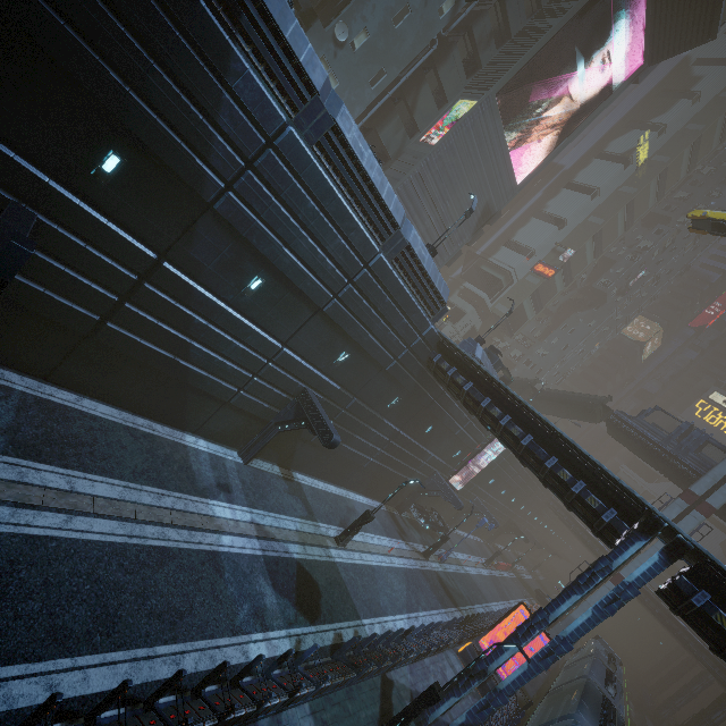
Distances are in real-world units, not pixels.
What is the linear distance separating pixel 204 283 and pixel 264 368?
4.72 meters

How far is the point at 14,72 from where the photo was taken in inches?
330

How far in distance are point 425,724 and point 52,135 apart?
22496 millimetres

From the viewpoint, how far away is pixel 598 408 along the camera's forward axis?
38.4 metres

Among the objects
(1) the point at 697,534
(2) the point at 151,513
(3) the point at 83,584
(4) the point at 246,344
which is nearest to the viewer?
(3) the point at 83,584

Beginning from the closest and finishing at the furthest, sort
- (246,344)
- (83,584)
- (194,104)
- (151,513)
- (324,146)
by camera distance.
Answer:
(83,584)
(194,104)
(151,513)
(324,146)
(246,344)

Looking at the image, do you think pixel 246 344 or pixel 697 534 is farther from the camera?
pixel 697 534

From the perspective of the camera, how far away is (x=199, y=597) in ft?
35.9

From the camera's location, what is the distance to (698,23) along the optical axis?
28.5m

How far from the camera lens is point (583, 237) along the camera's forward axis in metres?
51.8

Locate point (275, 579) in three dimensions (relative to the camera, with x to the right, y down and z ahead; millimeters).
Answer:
(-3385, 8320, 13977)

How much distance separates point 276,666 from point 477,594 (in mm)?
27017

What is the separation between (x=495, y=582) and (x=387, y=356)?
33896 millimetres

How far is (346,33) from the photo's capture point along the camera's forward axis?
2111 cm

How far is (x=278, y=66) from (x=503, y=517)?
5535 cm

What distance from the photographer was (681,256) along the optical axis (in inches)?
2485

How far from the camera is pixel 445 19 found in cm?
2323

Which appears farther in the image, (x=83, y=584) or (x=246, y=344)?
(x=246, y=344)

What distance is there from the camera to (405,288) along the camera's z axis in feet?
58.1

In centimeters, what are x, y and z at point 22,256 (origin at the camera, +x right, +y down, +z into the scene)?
(-642, -200, 683)

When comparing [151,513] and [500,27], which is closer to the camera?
[151,513]

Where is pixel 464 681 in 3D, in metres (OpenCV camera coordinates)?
(3.83, 12.02, 13.71)

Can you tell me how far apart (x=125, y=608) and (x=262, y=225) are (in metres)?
11.9
